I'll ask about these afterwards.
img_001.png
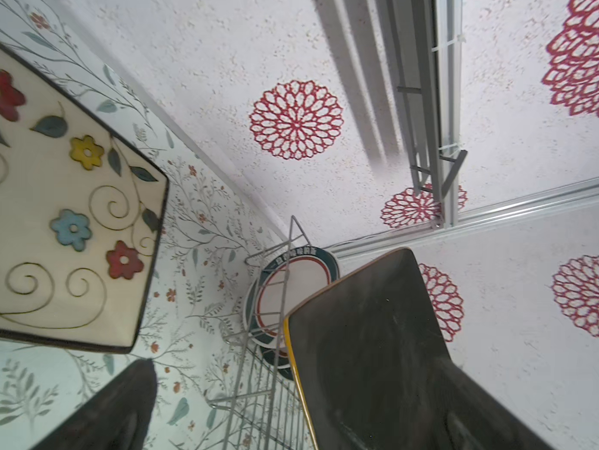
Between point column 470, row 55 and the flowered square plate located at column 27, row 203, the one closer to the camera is the flowered square plate located at column 27, row 203.
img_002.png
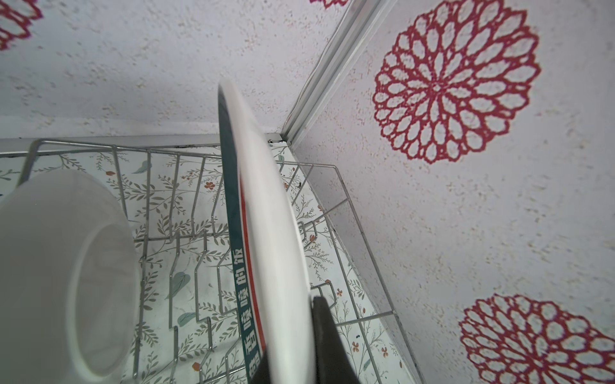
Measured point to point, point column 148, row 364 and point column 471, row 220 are 17 inches apart.
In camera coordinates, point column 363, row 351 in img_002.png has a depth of 13 inches.
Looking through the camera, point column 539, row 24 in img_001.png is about 16 inches away.
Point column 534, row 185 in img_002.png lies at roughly 10 inches from the camera.
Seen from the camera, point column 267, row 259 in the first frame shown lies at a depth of 25 inches.
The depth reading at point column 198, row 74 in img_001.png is 17 inches.
